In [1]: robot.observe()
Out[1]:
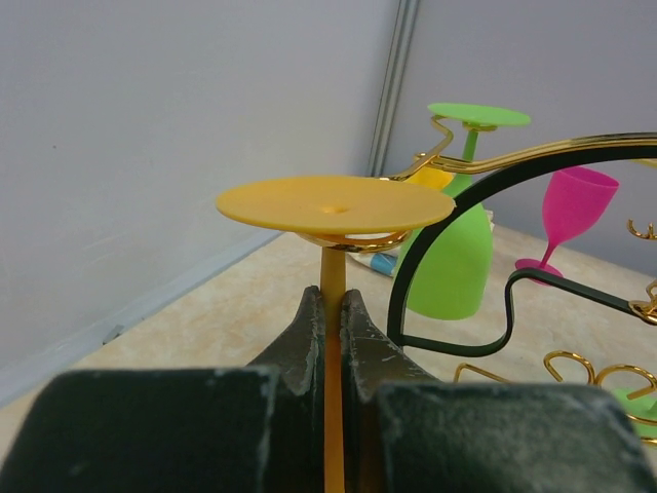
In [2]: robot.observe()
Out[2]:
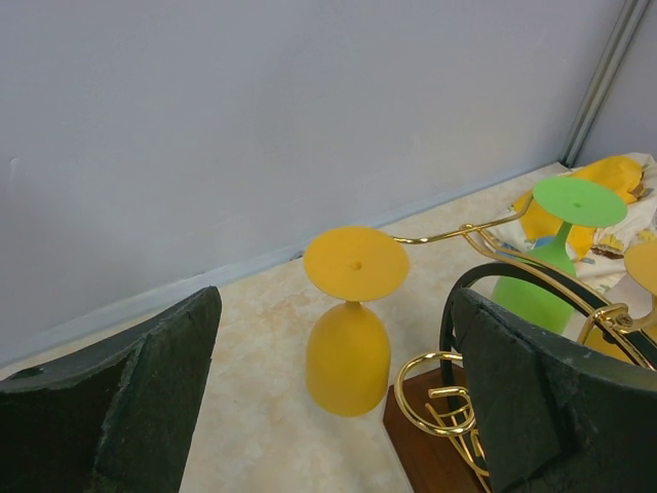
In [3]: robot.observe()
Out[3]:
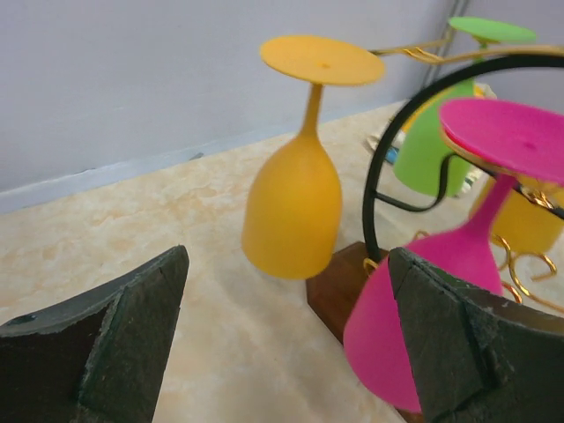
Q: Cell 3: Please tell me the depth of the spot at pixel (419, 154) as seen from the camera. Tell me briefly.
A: 38.4 centimetres or so.
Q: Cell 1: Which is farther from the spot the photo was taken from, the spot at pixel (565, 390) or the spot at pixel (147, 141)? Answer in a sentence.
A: That's the spot at pixel (147, 141).
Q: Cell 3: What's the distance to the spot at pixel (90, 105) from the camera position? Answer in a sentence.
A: The depth is 43.7 centimetres.
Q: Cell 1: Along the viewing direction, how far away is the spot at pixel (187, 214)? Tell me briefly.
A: Approximately 47.3 centimetres.
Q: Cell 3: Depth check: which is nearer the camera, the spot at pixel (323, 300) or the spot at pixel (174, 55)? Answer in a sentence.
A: The spot at pixel (323, 300) is closest.
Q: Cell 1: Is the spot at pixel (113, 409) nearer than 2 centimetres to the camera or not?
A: no
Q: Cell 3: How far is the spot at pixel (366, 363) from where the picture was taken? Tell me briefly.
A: Depth: 21.6 centimetres.
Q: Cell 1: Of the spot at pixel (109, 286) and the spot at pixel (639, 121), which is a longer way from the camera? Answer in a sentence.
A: The spot at pixel (639, 121) is more distant.
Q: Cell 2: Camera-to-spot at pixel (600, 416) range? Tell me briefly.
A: Around 6.5 centimetres.
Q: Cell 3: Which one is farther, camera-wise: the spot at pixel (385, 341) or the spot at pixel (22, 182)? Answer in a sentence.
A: It's the spot at pixel (22, 182).
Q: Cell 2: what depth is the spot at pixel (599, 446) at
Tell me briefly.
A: Roughly 6.6 centimetres.
